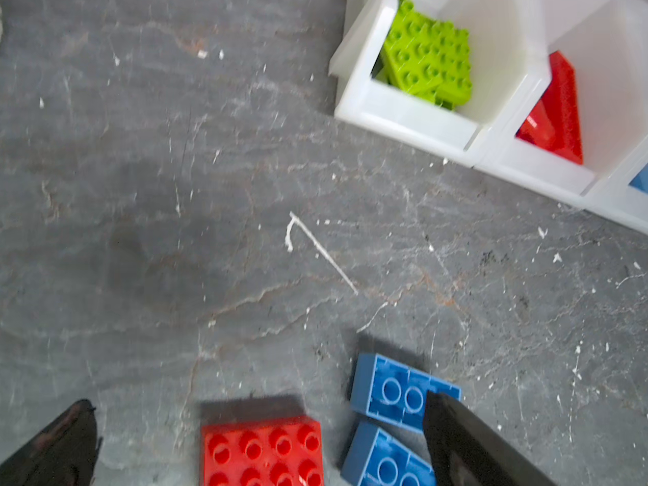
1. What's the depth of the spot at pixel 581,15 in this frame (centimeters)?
35.4 cm
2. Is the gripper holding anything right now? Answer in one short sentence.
No, the gripper's fingers are open and not holding anything.
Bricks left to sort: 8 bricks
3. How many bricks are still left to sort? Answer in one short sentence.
There are 8 bricks left to sort.
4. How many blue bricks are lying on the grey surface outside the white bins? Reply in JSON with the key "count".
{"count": 2}
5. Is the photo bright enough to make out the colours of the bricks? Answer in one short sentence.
Yes, the lighting is bright enough to see the colours clearly.
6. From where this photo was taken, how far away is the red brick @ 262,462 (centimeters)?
17.7 cm
